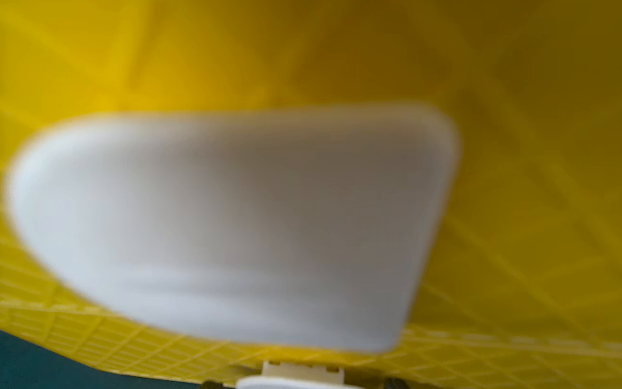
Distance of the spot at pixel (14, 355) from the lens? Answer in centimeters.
14.0 centimeters.
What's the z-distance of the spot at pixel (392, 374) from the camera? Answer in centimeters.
9.0 centimeters.
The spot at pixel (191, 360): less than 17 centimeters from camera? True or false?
True.
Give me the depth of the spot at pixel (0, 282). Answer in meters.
0.074 meters.
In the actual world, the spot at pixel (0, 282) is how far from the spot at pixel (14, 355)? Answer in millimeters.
106 millimeters.
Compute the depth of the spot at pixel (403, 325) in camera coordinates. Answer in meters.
0.066 meters.
